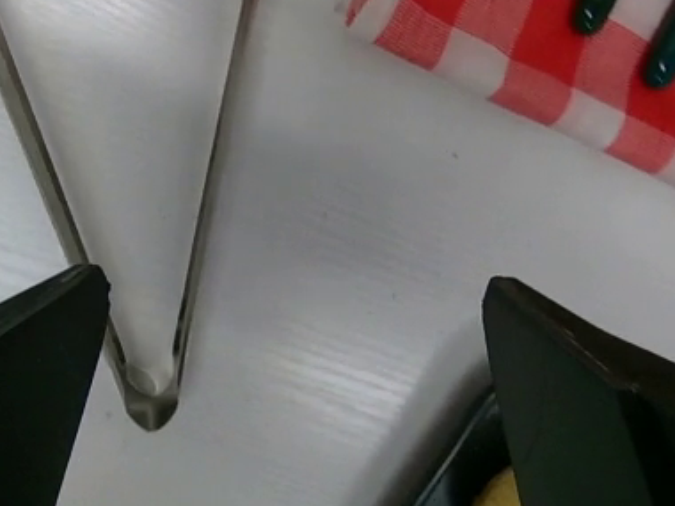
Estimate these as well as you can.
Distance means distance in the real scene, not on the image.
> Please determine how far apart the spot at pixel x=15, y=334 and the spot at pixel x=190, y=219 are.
6.6 inches
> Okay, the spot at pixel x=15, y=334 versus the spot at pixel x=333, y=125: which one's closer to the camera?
the spot at pixel x=15, y=334
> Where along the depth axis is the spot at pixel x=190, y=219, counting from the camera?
10.7 inches
